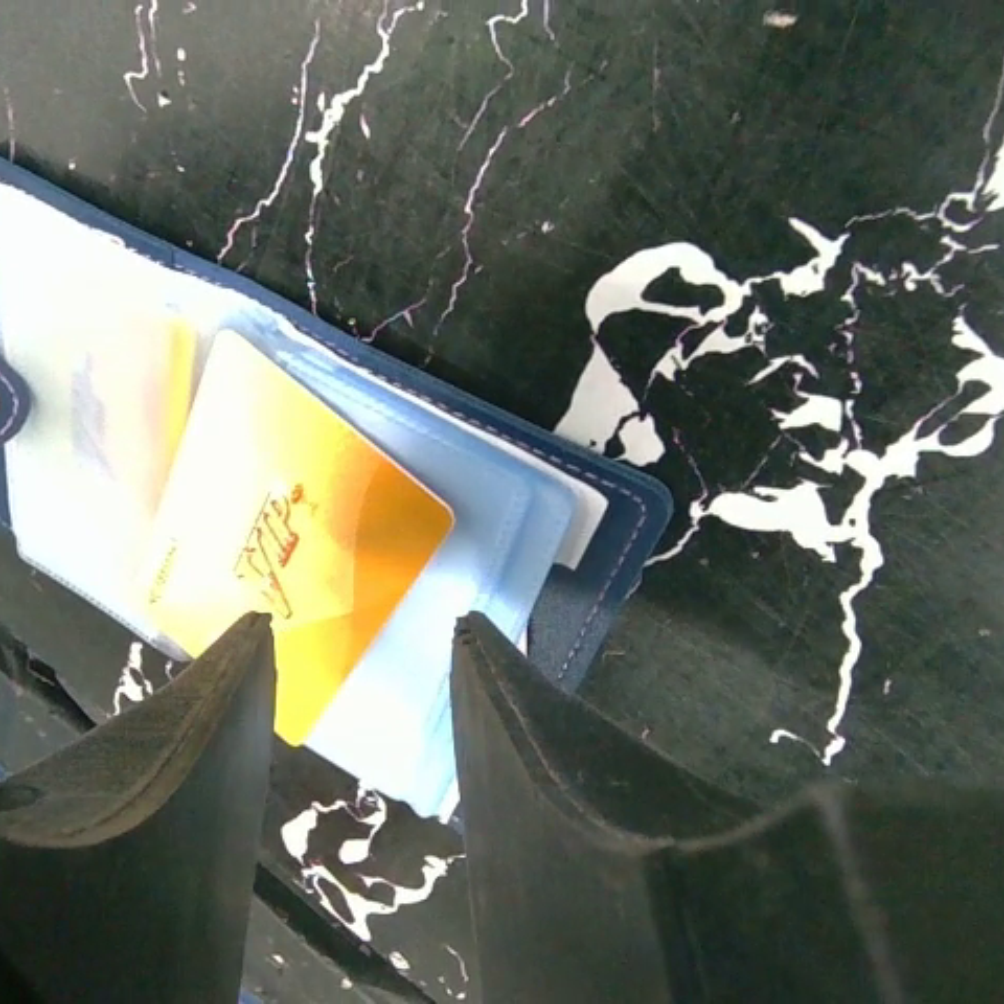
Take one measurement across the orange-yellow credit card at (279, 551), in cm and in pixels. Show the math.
Actual size ≈ 5.4 cm
Edges: (172, 467), (379, 630)
Apparent size = sqrt((379 - 172)^2 + (630 - 467)^2) = 263 px
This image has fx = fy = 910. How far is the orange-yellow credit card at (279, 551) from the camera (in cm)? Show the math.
Distance = focal length * actual size / apparent size = 910 * 5.4 / 263 = 18.7 cm
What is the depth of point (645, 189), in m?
0.12
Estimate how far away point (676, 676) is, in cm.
16.0
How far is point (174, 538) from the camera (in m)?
0.20
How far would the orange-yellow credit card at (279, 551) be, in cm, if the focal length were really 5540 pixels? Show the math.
Distance = focal length * actual size / apparent size = 5540 * 5.4 / 263 = 113.7 cm
